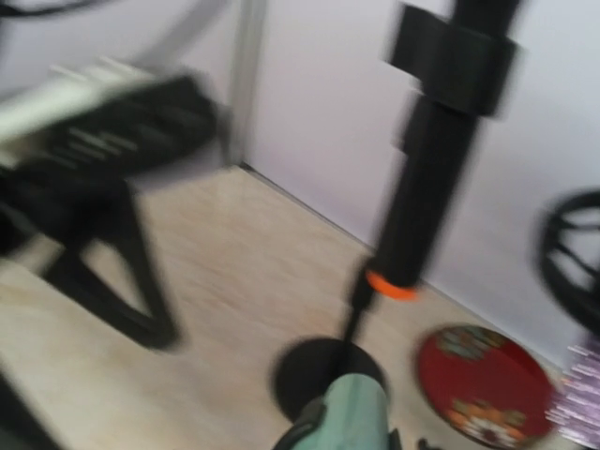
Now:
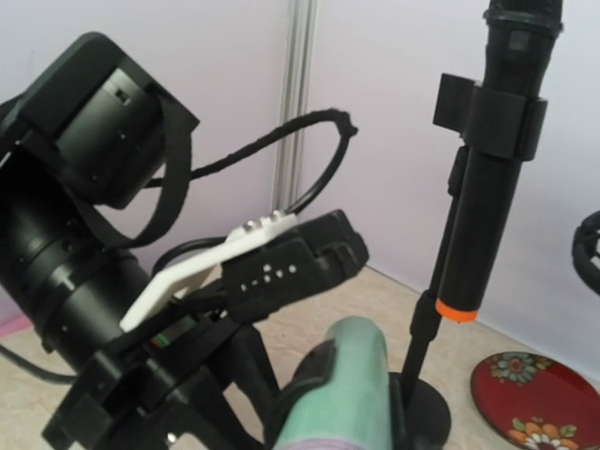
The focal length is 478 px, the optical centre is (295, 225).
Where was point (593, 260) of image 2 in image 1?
[552, 254]
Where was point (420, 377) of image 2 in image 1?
[361, 343]
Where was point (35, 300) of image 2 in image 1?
moved
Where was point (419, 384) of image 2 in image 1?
[355, 352]
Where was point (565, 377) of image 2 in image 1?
[518, 358]
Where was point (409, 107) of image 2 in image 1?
[381, 48]
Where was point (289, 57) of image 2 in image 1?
out of view
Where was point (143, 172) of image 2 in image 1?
moved
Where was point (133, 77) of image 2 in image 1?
moved
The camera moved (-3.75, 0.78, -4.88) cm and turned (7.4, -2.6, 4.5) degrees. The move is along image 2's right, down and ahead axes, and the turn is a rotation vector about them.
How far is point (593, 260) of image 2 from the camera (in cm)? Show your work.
Match in image 1: (552, 254)
Lens distortion: too large to triangulate
Estimated depth ≈ 21.8 cm
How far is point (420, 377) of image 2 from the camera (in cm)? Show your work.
Match in image 1: (361, 343)
Lens distortion: too large to triangulate
Estimated depth ≈ 51.3 cm
